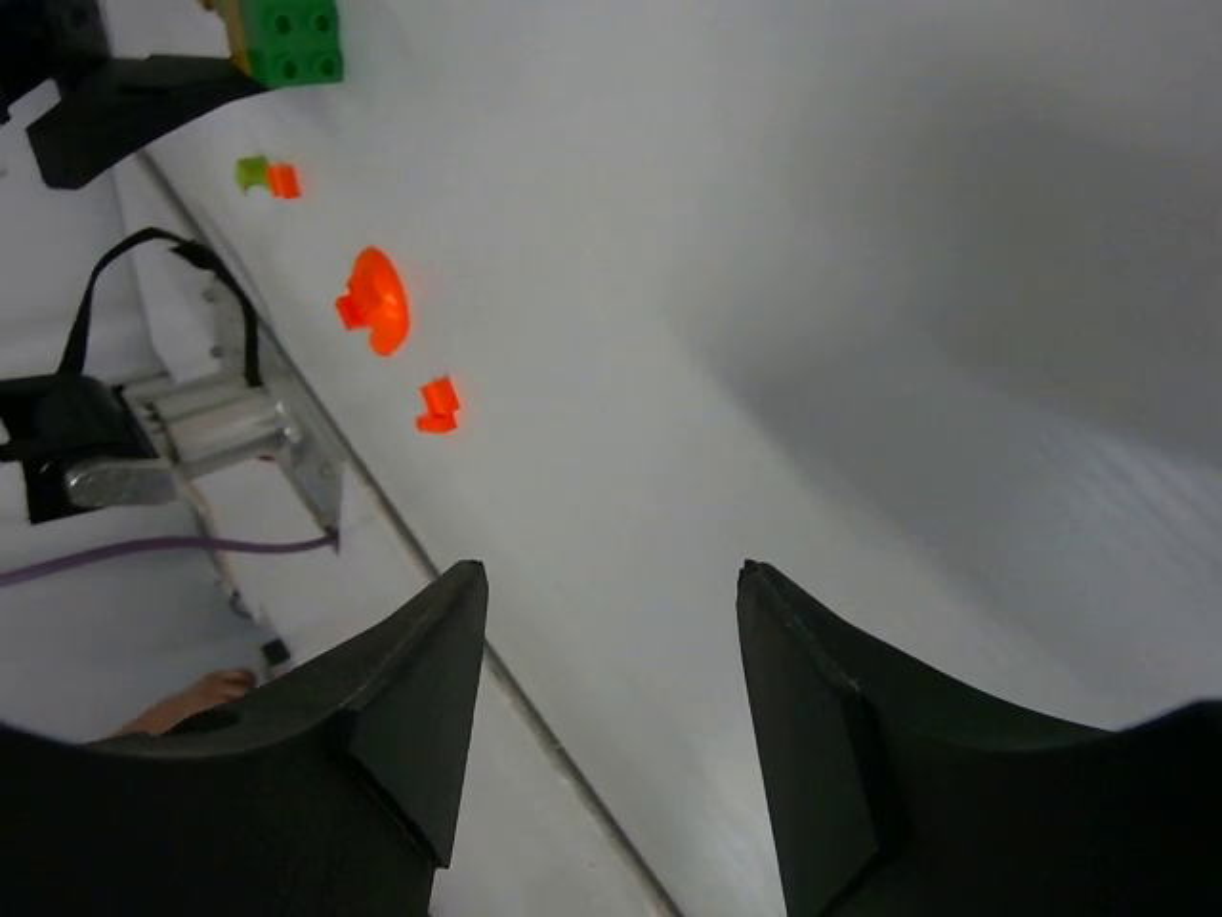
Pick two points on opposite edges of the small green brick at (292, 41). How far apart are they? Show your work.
True size ≈ 3.5 cm
Endpoints: (248, 45), (339, 37)
Size in pixels = √((339 − 248)² + (45 − 37)²) = 91 px
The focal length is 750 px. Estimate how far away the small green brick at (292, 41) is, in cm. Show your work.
Depth = focal length × true size ÷ size in pixels = 750 × 3.5 ÷ 91 = 28.8 cm
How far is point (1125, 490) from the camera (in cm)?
14.8
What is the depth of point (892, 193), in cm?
16.1
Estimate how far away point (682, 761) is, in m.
0.319
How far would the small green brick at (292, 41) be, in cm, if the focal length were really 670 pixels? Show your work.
Depth = focal length × true size ÷ size in pixels = 670 × 3.5 ÷ 91 = 25.8 cm
